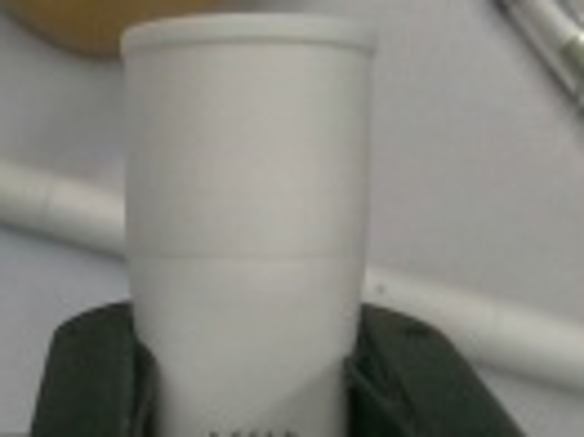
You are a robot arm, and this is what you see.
**I need to know if the spot at (x=439, y=425) is closer than 2 inches to the camera.**
no

**Now determine: the white tube at (x=247, y=198) or the white pen at (x=501, y=332), which is farther from the camera? Use a full sentence.**
Of the two, the white tube at (x=247, y=198) and the white pen at (x=501, y=332), the farther is the white pen.

**What's the depth to the spot at (x=260, y=269)? Use a full sentence.**
The distance from the camera to the spot at (x=260, y=269) is 3.4 inches.

